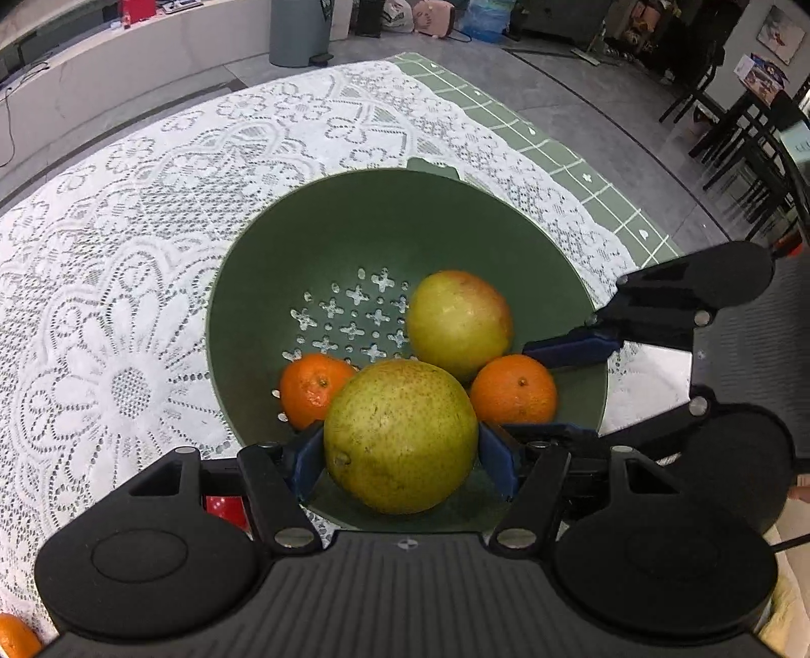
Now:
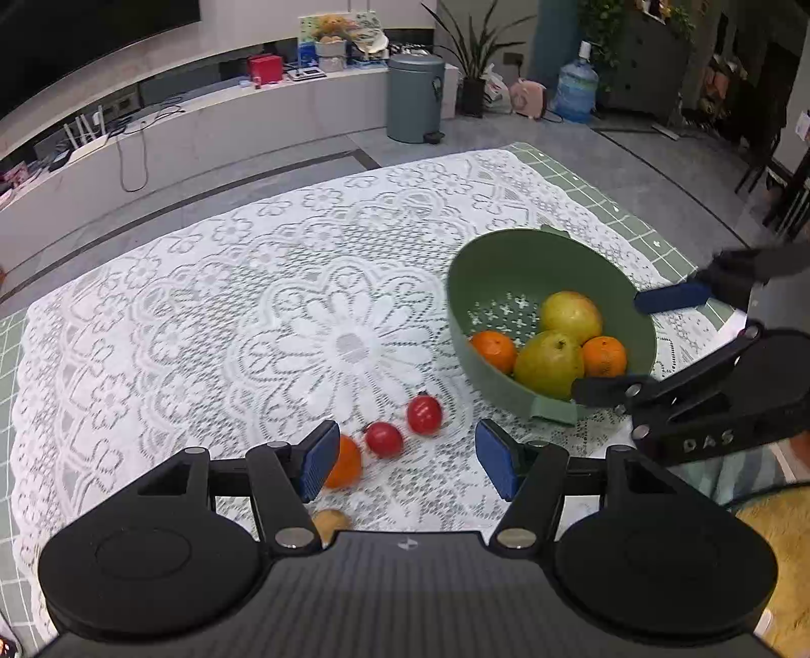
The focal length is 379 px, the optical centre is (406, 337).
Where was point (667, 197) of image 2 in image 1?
[585, 121]
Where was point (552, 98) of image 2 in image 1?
[461, 17]
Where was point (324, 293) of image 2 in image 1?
[103, 303]
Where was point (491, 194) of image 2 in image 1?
[355, 116]
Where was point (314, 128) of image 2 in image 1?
[188, 62]
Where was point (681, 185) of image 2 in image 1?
[601, 110]
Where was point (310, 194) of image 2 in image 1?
[118, 149]
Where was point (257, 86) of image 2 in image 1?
[126, 26]
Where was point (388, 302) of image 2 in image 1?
[181, 305]
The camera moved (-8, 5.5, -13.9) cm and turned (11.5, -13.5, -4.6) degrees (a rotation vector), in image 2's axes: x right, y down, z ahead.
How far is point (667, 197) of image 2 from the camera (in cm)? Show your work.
Same point in image 1: (585, 121)
Lens distortion: too large to triangulate
Depth ≈ 153.1 cm
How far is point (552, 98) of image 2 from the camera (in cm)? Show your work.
Same point in image 1: (461, 17)
Lens distortion: too large to triangulate
Depth ≈ 209.0 cm
